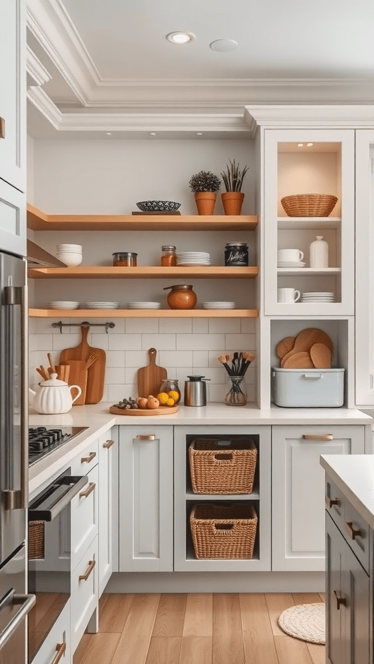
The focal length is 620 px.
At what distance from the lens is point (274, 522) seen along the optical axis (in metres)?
3.23

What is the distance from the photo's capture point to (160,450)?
323 cm

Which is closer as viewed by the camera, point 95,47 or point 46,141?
point 95,47

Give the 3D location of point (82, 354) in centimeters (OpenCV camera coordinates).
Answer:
(-65, 14, 387)

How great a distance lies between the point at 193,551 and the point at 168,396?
85 centimetres

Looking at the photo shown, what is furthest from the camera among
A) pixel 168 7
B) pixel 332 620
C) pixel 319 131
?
pixel 319 131

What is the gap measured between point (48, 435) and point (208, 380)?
5.06 ft

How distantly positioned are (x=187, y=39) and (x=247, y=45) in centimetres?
32

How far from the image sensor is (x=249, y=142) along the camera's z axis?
12.8 ft

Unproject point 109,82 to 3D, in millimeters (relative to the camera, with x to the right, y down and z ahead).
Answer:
(-464, -1497, 3709)

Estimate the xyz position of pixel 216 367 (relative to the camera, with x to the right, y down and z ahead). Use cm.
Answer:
(19, 23, 390)

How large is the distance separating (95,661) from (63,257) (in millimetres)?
2140

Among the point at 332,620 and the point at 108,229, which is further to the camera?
the point at 108,229

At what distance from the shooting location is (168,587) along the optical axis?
331 cm

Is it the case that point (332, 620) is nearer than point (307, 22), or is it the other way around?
point (332, 620)

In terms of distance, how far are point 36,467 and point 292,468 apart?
163 cm

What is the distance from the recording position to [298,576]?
3.31 meters

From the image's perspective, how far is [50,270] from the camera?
11.9ft

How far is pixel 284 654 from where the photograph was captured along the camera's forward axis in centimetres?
265

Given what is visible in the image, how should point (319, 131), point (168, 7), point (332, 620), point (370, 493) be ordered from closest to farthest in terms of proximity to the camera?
point (370, 493) < point (332, 620) < point (168, 7) < point (319, 131)

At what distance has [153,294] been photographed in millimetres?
3922

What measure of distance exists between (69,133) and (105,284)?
939 millimetres

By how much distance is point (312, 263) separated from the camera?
143 inches
